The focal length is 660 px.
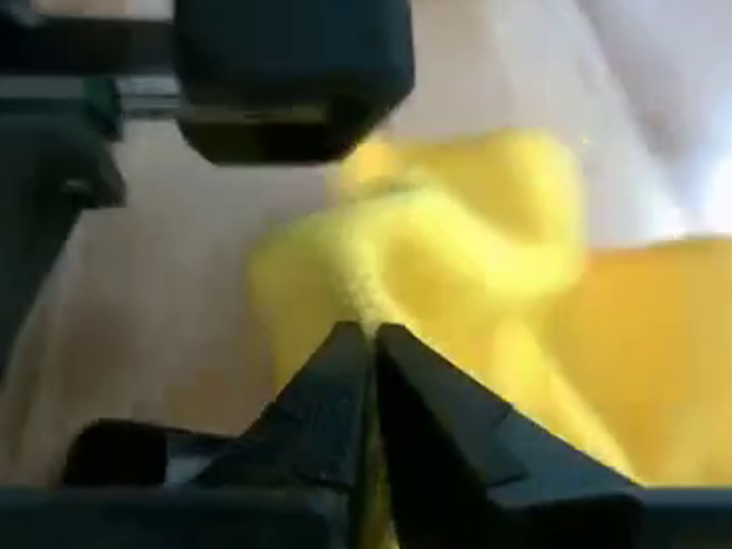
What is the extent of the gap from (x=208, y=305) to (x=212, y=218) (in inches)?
1.09

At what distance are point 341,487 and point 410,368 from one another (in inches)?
1.17

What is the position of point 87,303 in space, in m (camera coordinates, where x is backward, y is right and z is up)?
(-0.160, -0.069, -0.007)

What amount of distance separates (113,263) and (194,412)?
0.046 meters

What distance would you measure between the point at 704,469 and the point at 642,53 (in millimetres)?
180

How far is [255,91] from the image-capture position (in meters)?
0.090

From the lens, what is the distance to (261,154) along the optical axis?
13.8 cm

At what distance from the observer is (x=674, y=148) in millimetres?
240

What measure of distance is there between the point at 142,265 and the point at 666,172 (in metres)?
0.176

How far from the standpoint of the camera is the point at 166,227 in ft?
0.580

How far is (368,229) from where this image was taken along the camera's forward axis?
0.123 meters

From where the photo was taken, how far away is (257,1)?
89mm

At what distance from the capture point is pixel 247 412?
0.507 ft

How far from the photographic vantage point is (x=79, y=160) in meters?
0.118

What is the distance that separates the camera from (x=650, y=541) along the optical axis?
3.8 centimetres

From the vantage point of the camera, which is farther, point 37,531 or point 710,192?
point 710,192

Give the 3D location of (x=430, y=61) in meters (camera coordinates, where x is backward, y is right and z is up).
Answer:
(-0.239, 0.023, 0.077)

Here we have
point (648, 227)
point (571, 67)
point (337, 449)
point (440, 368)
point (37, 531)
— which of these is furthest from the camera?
point (571, 67)

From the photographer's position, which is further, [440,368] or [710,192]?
[710,192]

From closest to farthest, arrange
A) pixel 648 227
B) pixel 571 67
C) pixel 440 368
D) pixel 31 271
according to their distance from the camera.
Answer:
pixel 440 368 < pixel 31 271 < pixel 648 227 < pixel 571 67

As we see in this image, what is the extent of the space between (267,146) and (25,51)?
1.89 inches

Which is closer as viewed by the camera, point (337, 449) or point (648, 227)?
point (337, 449)

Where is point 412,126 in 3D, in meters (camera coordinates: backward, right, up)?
(-0.219, 0.015, 0.049)
